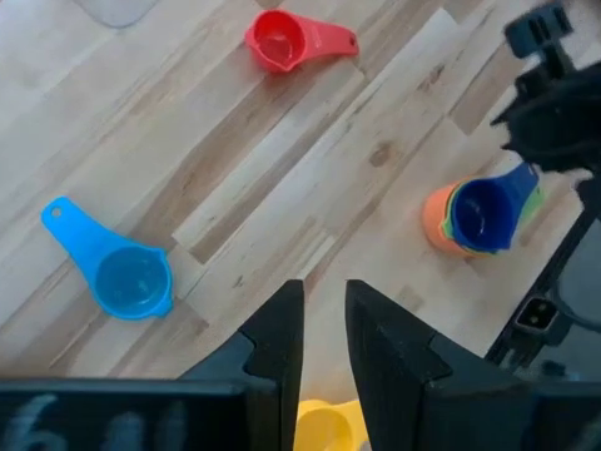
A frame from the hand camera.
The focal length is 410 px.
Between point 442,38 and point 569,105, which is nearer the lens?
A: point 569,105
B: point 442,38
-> A
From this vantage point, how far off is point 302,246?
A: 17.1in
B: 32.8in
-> A
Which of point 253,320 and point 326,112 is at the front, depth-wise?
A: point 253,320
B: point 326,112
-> A
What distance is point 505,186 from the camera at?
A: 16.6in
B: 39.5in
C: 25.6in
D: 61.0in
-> A
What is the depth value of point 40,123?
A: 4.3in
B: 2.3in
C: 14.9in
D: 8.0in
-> C
